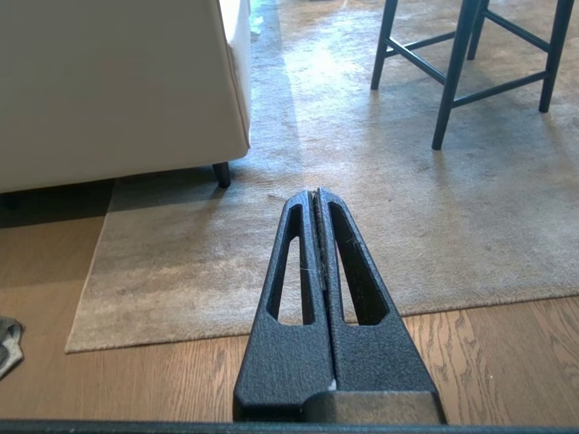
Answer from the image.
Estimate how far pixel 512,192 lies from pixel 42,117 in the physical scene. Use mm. 1121 millimeters
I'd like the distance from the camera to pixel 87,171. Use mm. 944 millimeters
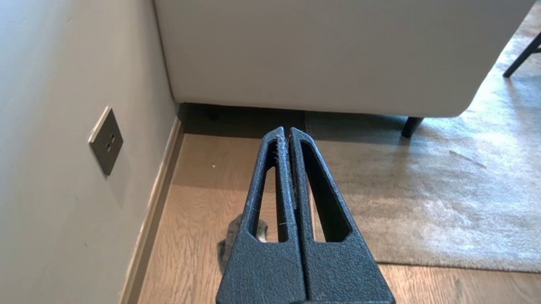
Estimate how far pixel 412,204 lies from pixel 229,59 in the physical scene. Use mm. 634 millimeters
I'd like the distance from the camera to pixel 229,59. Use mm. 859 millimeters
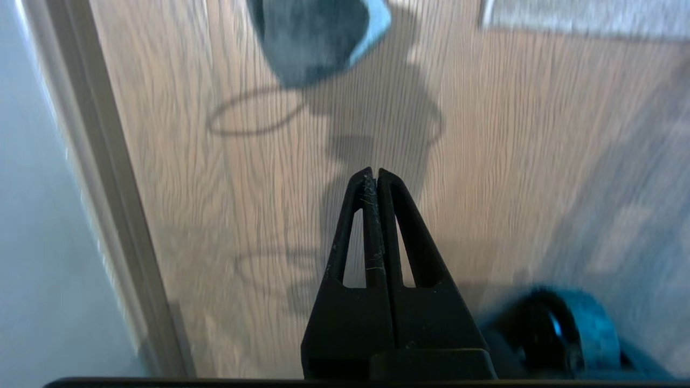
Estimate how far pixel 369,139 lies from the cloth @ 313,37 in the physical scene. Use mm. 137 millimeters
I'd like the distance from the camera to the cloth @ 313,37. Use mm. 345 millimeters
